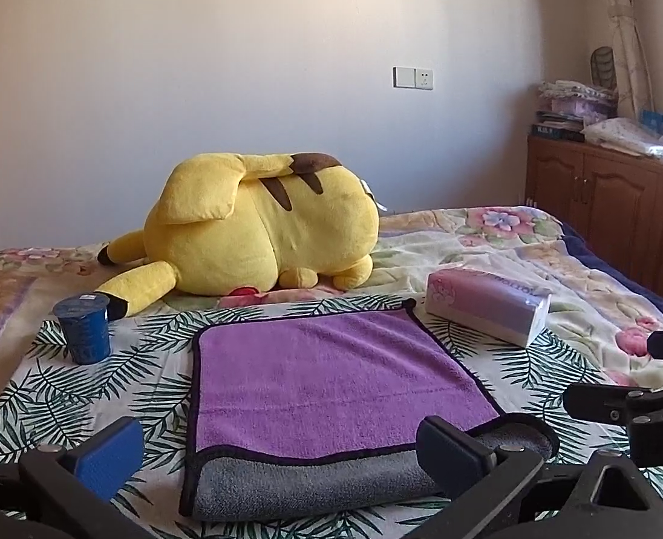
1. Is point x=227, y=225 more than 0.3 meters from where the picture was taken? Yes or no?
Yes.
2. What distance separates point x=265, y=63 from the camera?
Its depth is about 1.56 meters.
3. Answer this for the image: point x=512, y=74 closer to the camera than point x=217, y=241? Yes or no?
No.
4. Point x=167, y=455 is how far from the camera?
About 0.32 meters.
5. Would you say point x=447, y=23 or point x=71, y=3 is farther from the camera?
Farther: point x=447, y=23
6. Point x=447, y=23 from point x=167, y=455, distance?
They're about 1.88 meters apart.
